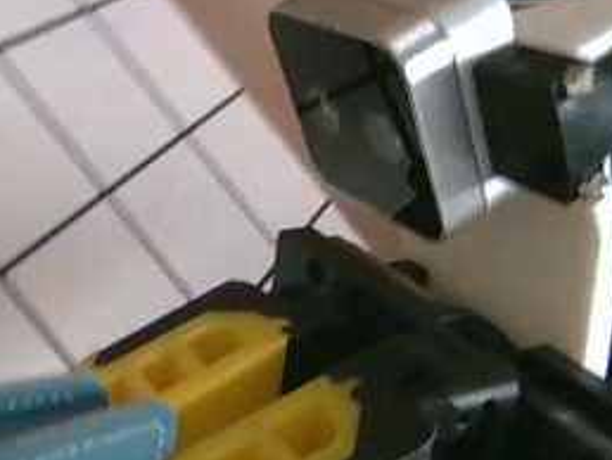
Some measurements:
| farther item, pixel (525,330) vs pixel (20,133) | pixel (20,133) |
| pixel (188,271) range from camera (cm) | 52.6 |
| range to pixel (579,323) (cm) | 18.1 |
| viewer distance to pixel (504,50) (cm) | 15.7 |
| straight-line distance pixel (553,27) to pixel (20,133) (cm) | 37.0 |
